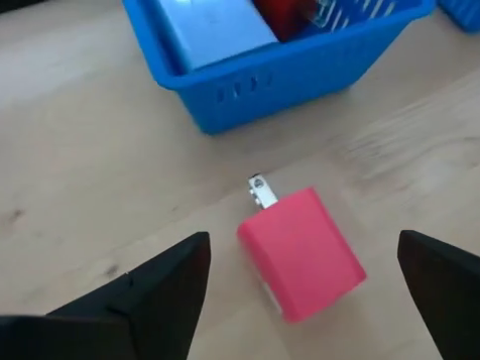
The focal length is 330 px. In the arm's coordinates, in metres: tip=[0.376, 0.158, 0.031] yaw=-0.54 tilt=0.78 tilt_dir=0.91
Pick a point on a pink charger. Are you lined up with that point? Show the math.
Pink charger: pixel (312, 271)
Spot straight below the gripper: (303, 242)
Offset right in the picture ≈ 0.002 m
Offset up in the picture ≈ -0.009 m
Picture right, in the arm's axes = (cos(yaw), sin(yaw)) = (cos(-0.54), sin(-0.54)) = (0.858, -0.514)
Picture up, in the arm's axes = (-sin(yaw), cos(yaw)) = (0.514, 0.858)
Move = offset right · picture right + offset up · picture up = 0.002 · (0.858, -0.514) + (-0.009) · (0.514, 0.858) = (-0.003, -0.009) m
Target = tip + move = (0.376, 0.158) + (-0.003, -0.009) = (0.373, 0.149) m
Distance to move = √((-0.003)² + (-0.009)²) = 0.009 m
Lined up (within 0.02 m)? 0.009 < 0.02, so yes
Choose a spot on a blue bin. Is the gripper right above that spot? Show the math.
Blue bin: pixel (233, 92)
Spot straight below the gripper: (303, 242)
Offset right in the picture ≈ -0.027 m
Offset up in the picture ≈ 0.060 m
Picture right, in the arm's axes = (cos(yaw), sin(yaw)) = (cos(-0.54), sin(-0.54)) = (0.858, -0.514)
Picture up, in the arm's axes = (-sin(yaw), cos(yaw)) = (0.514, 0.858)
Move = offset right · picture right + offset up · picture up = -0.027 · (0.858, -0.514) + 0.060 · (0.514, 0.858) = (0.008, 0.065) m
Target = tip + move = (0.376, 0.158) + (0.008, 0.065) = (0.384, 0.223) m
Distance to move = √(0.008² + 0.065²) = 0.065 m
Lined up (within 0.02 m)? 0.065 ≥ 0.02, so no
